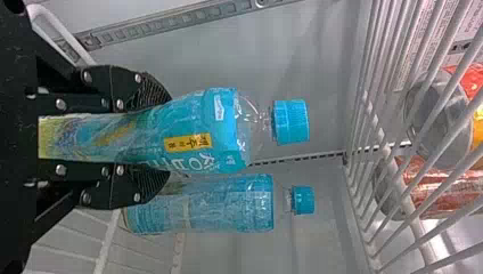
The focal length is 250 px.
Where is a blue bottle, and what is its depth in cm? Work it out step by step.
Position in the image: (234, 203)
Opposite edges: (218, 178), (219, 231)
Apparent size = √((219 - 218)² + (231 - 178)²) = 53 px
Actual size ≈ 5.4 cm
Distance = focal length × actual size / apparent size = 250 × 5.4 / 53 = 25.5 cm
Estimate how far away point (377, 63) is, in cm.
21.8
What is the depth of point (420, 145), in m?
0.163
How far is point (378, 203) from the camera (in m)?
0.269
